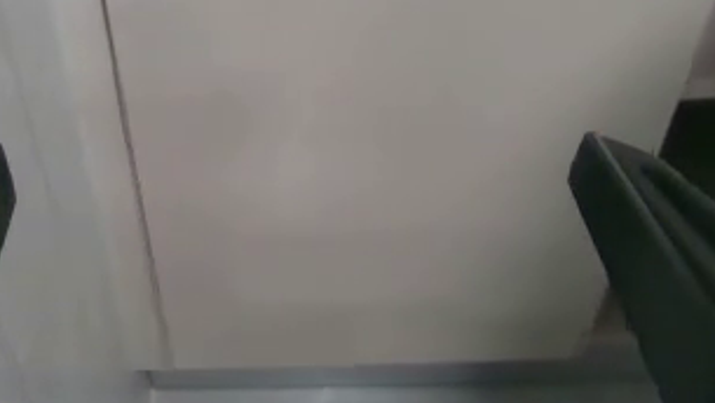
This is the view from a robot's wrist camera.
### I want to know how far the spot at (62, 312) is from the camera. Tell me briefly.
The distance between the lens and the spot at (62, 312) is 45.1 cm.

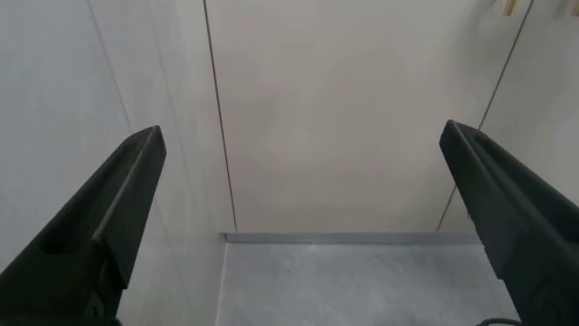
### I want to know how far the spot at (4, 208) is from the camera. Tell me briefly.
The distance between the lens and the spot at (4, 208) is 16.7 cm.

